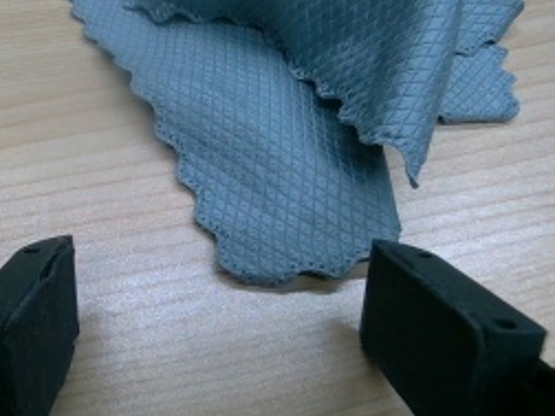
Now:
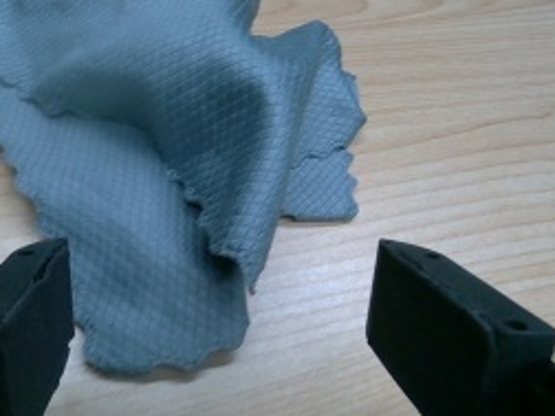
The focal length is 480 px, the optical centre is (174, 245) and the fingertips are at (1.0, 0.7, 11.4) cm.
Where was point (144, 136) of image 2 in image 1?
[263, 37]
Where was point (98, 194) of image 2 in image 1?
[220, 94]
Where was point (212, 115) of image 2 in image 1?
out of view
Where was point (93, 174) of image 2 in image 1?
[213, 75]
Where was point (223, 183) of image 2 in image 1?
[368, 71]
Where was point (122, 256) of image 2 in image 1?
[250, 158]
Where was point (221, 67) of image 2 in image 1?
out of view
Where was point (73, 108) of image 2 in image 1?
[184, 11]
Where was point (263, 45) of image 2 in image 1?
out of view
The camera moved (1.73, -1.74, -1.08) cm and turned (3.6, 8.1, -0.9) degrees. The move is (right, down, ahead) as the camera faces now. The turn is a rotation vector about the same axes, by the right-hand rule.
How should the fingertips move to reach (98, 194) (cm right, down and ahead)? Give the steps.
Match in image 1: (220, 94)
Lens distortion: small
Without the rotation = (220, 94) rotated by (-3.6, -8.1, 0.9) degrees = (154, 127)
Shift in y = 127 − 194 = -67 px
Pixels from centre = 127 − 245 = -118 px
Depth = (focal length × move down − pixels from centre × move ahead) ÷ shift = (480 × (-1.74) − (-118) × (-1.08)) ÷ (-67) = (-835.2 − 127.44) ÷ (-67) = -962.64 ÷ (-67) = 14.4 cm
Right of the camera = (x − centre x) × depth ÷ focal length = (98 − 174) × 14.4 ÷ 480 = -2.3 cm
Down from the camera = (y − centre y) × depth ÷ focal length = (194 − 245) × 14.4 ÷ 480 = -1.5 cm
From the fingertips = (right, down, depth) − fingertips = (-2.3, -1.5, 14.4) − (1.0, 0.7, 11.4) = (-3.3, -2.2, 3.0) cm
Between the fingers? no
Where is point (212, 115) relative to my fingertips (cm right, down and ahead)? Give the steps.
Match in image 1: out of view, so can't triangulate
Depth by eye ≈ 14.0 cm
Right of the camera = (x − centre x) × depth ÷ focal length = (212 − 174) × 14.0 ÷ 480 = 1.1 cm
Down from the camera = (y − centre y) × depth ÷ focal length = (115 − 245) × 14.0 ÷ 480 = -3.8 cm
From the fingertips = (right, down, depth) − fingertips = (1.1, -3.8, 14.0) − (1.0, 0.7, 11.4) = (0.1, -4.5, 2.6) cm
Between the fingers? no
